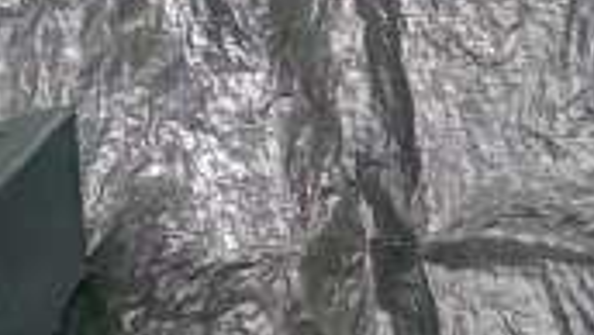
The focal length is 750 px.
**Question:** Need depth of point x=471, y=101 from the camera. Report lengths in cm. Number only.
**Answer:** 11.4

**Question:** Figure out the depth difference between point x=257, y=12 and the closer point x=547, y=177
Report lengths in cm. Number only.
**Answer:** 2.1

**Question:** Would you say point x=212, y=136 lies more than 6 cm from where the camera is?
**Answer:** Yes

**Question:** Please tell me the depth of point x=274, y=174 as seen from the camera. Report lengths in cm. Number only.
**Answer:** 11.0

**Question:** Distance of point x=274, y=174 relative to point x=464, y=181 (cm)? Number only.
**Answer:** 2.7

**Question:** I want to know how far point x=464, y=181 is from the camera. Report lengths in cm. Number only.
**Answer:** 10.6

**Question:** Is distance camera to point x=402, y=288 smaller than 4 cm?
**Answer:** No

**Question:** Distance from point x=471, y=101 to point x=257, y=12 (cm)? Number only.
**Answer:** 3.9

